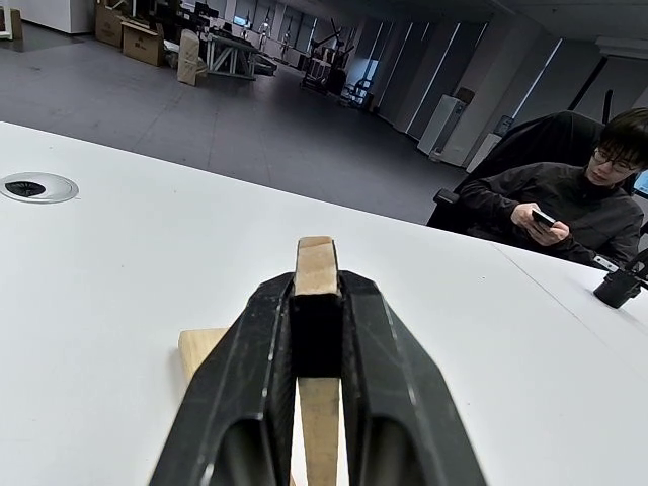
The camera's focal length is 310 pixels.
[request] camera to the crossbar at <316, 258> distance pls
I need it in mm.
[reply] It's 86 mm away.
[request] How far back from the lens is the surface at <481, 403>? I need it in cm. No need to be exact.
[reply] About 26 cm from the camera.
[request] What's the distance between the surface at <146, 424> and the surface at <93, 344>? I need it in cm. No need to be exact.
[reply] It's about 6 cm.
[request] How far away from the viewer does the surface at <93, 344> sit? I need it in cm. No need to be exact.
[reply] 19 cm from the camera.
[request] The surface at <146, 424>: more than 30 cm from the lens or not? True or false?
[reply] False
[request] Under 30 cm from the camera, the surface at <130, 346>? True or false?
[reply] True
